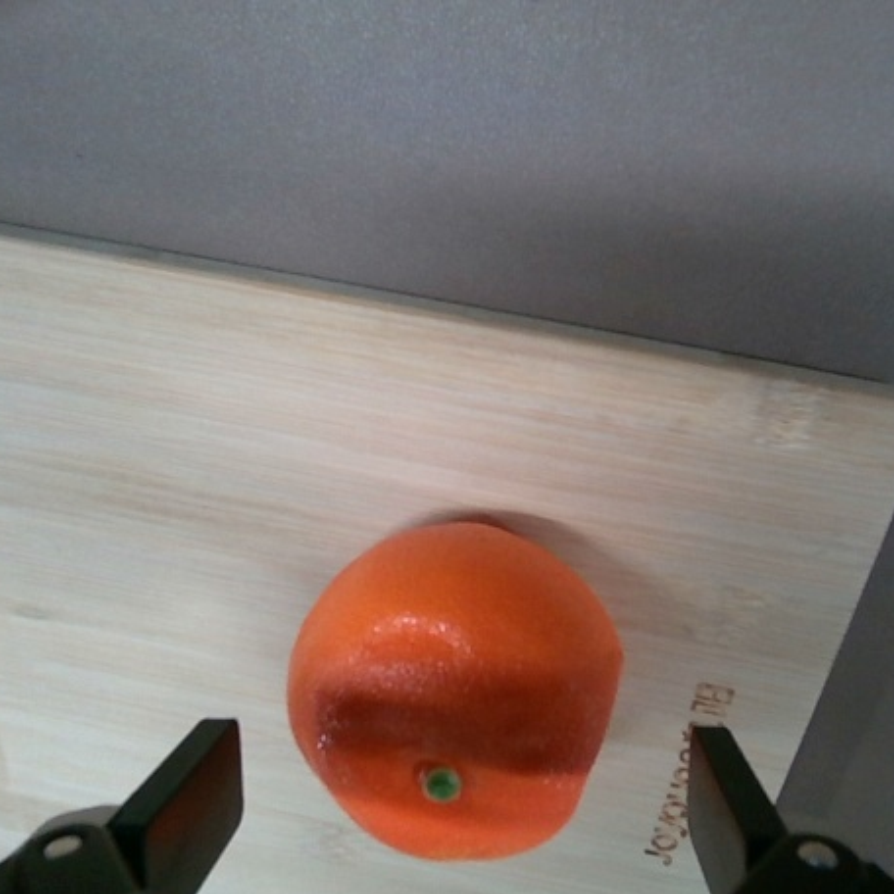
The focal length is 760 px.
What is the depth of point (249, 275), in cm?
17.9
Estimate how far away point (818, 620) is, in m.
0.19
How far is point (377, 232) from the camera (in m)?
0.18
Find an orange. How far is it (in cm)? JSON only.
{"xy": [457, 655], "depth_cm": 14.7}
